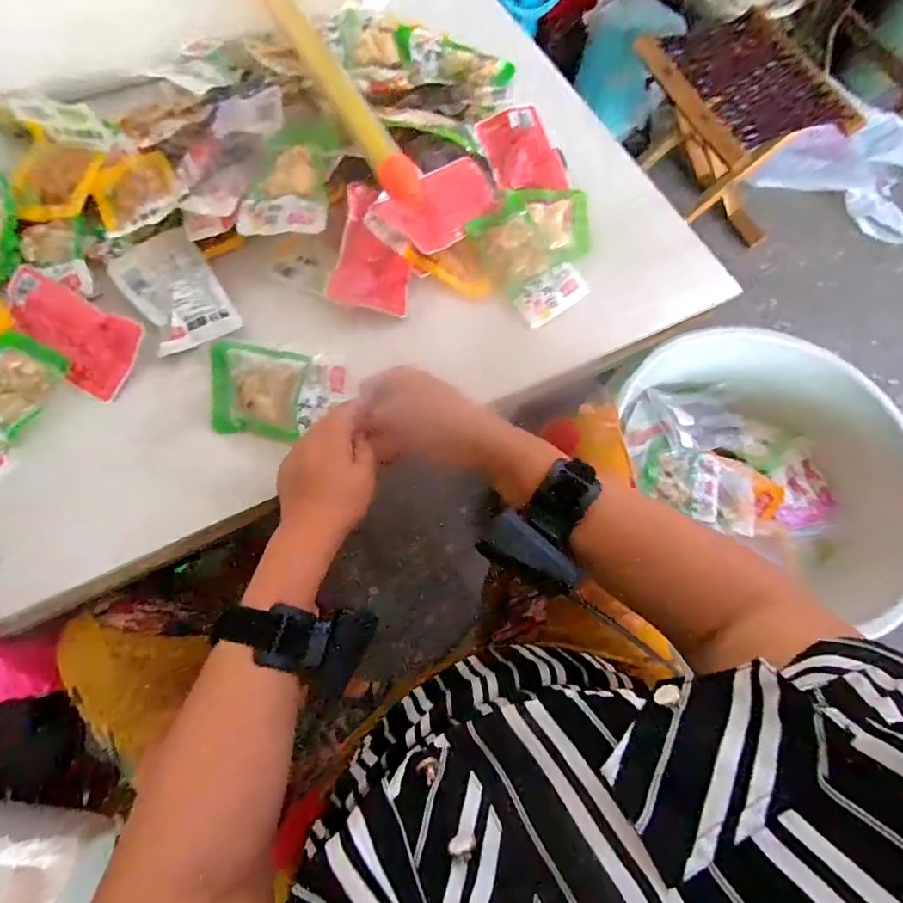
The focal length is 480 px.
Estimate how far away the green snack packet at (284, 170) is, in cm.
45.7
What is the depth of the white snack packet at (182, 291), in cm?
45.4
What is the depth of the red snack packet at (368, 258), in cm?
47.0
